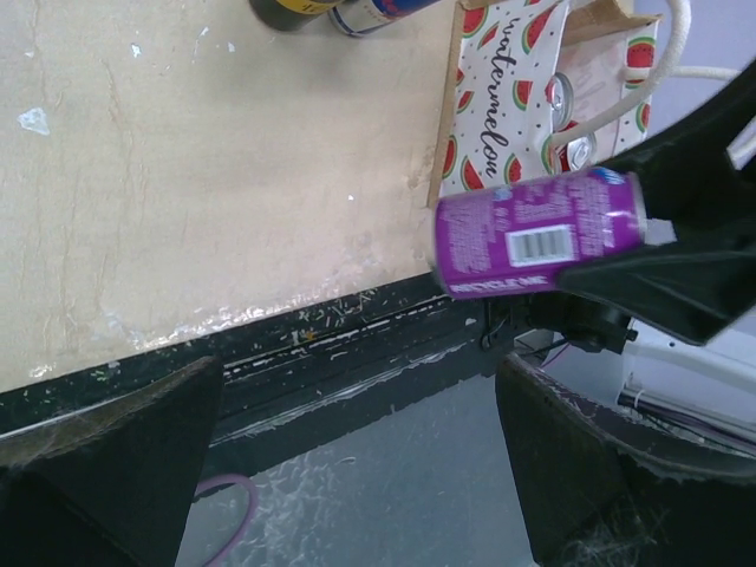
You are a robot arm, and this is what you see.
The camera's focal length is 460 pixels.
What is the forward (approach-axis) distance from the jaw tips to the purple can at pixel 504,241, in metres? 0.102
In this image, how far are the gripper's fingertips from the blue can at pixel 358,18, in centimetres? 35.0
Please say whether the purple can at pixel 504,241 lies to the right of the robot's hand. yes
